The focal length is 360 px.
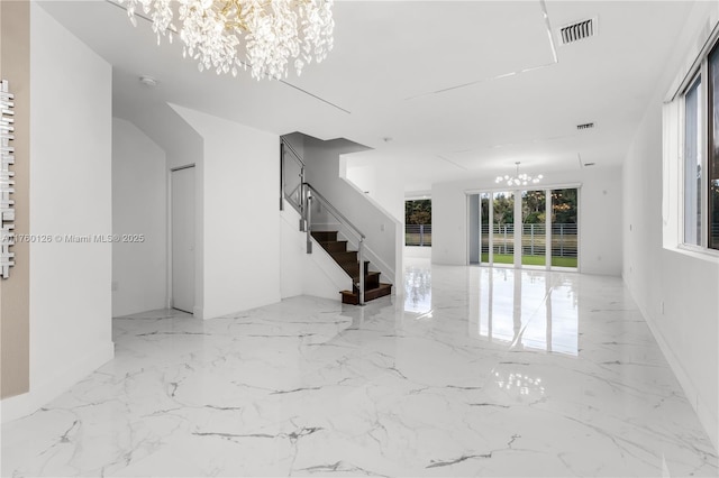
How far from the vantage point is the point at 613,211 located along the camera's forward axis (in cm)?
897

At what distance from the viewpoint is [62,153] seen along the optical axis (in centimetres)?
273

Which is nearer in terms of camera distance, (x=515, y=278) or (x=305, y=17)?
(x=305, y=17)

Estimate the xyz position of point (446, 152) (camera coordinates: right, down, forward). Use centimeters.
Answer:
(174, -174, 712)

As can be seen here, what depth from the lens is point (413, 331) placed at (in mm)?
4191

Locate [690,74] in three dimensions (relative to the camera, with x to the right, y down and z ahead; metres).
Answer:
(2.64, -1.31, 2.84)

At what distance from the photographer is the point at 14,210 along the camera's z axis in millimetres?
2361

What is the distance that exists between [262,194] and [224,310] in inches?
71.3

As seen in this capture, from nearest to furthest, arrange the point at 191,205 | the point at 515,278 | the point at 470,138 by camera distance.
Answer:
the point at 191,205 → the point at 470,138 → the point at 515,278

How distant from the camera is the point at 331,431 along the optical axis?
212 cm

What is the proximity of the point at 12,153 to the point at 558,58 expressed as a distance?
4.35 metres

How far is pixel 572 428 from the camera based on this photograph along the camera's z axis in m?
2.14

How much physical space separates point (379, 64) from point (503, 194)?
27.5 feet

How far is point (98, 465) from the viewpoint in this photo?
1825mm

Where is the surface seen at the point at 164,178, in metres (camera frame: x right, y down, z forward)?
(-2.92, -0.90, 5.32)

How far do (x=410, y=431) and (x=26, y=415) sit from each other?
2.49 metres

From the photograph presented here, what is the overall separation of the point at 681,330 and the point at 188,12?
4230 millimetres

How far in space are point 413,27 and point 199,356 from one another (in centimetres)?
342

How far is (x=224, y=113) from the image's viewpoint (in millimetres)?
4691

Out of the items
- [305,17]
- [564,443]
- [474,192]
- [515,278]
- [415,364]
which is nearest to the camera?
[564,443]

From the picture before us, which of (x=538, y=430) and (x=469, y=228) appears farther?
(x=469, y=228)

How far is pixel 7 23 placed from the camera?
2301 millimetres

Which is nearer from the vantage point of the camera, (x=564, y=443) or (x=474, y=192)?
(x=564, y=443)
